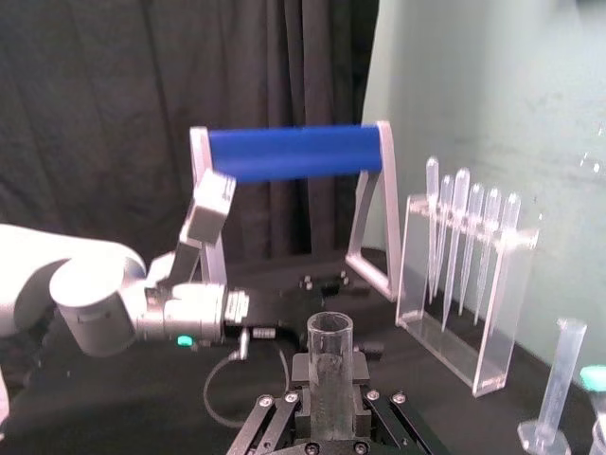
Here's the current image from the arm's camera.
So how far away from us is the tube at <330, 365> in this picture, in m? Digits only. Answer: 0.142
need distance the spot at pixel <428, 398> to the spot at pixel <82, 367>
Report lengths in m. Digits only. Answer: 0.428
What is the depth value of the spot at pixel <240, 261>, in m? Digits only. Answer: 1.235
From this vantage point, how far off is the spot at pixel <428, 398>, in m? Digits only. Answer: 0.422
